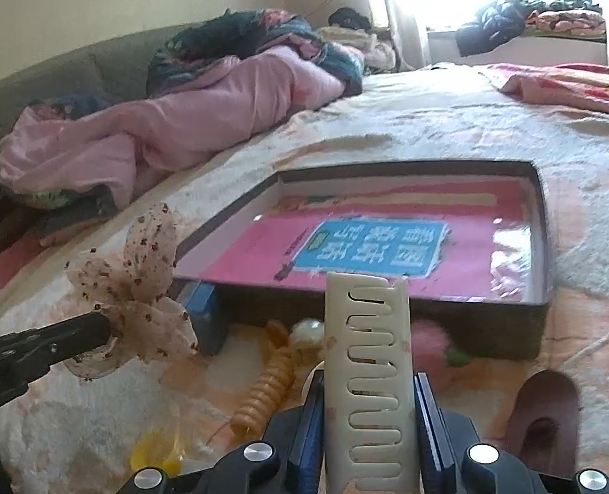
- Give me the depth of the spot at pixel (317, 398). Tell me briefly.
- About 9.6 centimeters from the camera.
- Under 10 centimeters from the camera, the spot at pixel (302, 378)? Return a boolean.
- False
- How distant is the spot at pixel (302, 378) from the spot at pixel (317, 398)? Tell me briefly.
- approx 9.9 centimeters
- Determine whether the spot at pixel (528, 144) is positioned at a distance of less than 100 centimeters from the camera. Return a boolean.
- True
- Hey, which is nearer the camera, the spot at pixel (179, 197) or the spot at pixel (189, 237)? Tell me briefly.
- It looks like the spot at pixel (189, 237) is nearer.
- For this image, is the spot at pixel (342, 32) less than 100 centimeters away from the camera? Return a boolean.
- False
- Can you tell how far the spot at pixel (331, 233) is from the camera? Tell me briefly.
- Approximately 34.0 centimeters.
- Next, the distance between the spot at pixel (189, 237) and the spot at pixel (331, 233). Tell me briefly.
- Somewhere around 13.7 centimeters.
